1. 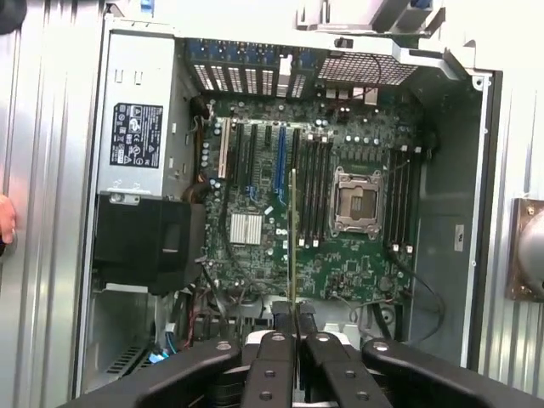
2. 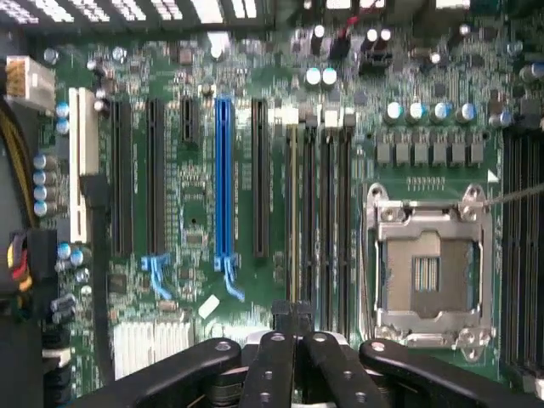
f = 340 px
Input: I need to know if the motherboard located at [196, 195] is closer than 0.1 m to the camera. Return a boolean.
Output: false
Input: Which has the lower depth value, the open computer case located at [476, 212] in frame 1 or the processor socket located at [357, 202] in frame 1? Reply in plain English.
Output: Pretty sure it's the open computer case.
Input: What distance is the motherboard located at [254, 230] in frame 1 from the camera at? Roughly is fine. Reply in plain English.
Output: The motherboard located at [254, 230] in frame 1 sits about 0.48 m away.
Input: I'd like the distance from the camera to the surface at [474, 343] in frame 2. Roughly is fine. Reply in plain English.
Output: Around 0.19 m.
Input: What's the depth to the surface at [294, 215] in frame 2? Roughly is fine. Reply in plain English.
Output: 0.19 m.
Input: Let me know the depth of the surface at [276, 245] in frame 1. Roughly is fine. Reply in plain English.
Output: That's 0.49 m.
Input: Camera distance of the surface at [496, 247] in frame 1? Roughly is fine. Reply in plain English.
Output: Estimated at 0.52 m.
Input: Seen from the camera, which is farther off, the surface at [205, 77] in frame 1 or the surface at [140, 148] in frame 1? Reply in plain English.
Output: The surface at [205, 77] in frame 1, I'd say.
